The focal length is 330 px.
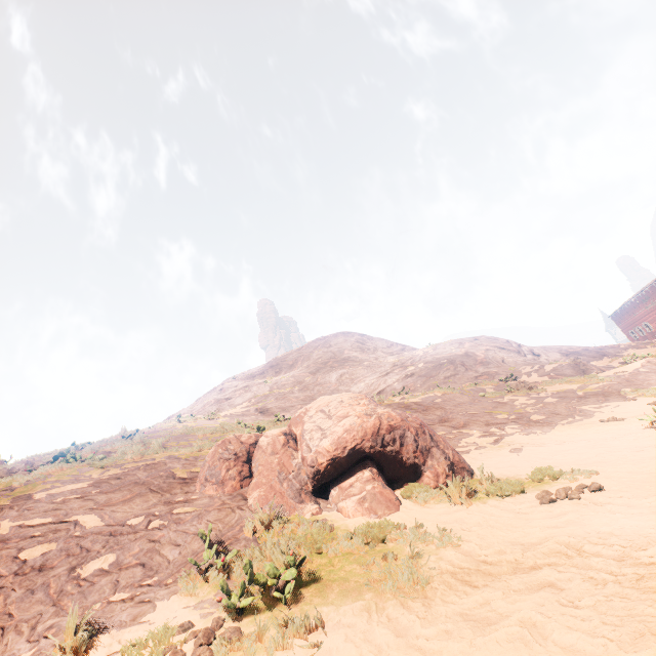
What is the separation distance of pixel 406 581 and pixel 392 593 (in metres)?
0.19

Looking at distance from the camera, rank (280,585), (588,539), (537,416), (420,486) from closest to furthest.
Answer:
(588,539) < (280,585) < (420,486) < (537,416)

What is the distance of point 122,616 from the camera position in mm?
3873

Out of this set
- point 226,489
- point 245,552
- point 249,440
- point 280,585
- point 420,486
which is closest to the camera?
point 280,585

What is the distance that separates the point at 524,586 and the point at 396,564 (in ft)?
4.18

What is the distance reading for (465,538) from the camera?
412 cm

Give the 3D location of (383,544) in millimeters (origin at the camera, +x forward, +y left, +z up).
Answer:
(4438, -756, -2933)

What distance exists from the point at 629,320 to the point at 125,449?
70.8m

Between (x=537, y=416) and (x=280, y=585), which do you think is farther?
(x=537, y=416)

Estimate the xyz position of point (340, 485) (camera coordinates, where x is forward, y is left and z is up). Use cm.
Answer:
(616, -24, -295)

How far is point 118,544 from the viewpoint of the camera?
5.16 metres

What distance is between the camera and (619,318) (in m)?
55.8

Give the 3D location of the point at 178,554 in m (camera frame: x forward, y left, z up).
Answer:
(4.98, 2.26, -3.43)

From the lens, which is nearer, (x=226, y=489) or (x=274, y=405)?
(x=226, y=489)

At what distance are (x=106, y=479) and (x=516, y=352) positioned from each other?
32.8 metres

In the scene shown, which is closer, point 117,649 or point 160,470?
point 117,649

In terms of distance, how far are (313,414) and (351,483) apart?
88.0 inches

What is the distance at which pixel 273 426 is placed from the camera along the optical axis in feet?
43.5

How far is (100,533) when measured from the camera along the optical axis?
17.7ft

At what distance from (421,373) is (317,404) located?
18399 mm

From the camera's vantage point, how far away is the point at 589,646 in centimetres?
202

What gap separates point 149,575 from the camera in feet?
14.9

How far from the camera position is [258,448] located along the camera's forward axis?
24.0 ft
